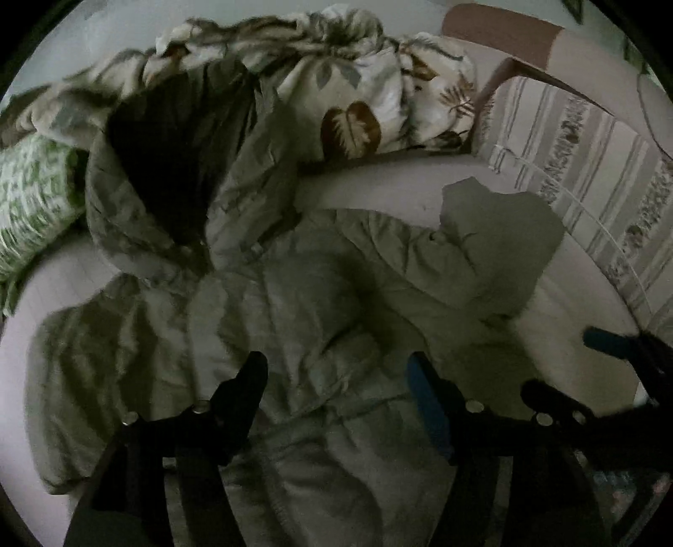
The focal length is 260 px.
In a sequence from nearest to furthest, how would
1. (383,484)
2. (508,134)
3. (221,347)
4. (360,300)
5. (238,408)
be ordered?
1. (238,408)
2. (383,484)
3. (221,347)
4. (360,300)
5. (508,134)

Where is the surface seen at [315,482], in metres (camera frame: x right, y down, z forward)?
(-0.015, 0.142, 0.155)

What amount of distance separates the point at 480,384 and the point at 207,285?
293 millimetres

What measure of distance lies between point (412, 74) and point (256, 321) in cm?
57.7

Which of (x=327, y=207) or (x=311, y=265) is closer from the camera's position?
(x=311, y=265)

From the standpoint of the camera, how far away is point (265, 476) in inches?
6.18

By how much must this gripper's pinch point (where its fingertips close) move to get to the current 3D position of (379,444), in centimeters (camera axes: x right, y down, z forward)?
(3.4, 8.4, 4.4)

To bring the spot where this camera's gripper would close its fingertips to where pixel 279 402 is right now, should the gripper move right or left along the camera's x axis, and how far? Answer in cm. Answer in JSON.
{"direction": "left", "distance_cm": 4.6}

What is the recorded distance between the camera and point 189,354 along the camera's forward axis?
0.214 meters

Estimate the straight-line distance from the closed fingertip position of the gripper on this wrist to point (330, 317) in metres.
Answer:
0.113

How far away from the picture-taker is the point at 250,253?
0.945ft

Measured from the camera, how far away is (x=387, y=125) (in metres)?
0.407

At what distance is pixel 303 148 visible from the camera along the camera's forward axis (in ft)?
1.366

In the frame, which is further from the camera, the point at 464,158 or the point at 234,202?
the point at 464,158

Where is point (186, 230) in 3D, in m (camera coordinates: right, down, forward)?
(-0.192, -0.077, 0.291)

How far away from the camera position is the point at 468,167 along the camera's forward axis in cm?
55.2

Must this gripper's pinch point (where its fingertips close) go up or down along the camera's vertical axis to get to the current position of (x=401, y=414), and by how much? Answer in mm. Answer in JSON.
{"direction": "down", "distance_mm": 66}

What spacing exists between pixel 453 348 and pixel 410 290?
77mm

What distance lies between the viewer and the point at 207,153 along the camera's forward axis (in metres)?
0.303

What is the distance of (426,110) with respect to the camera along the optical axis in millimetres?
429

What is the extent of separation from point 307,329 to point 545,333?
1.017 ft

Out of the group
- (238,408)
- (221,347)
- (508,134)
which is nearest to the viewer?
(238,408)

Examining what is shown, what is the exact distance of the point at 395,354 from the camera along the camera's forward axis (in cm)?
22.8

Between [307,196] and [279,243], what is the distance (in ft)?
0.505

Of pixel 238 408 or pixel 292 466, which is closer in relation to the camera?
pixel 238 408

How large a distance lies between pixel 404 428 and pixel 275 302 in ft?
0.547

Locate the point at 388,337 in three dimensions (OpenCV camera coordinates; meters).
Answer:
(0.050, 0.045, 0.241)
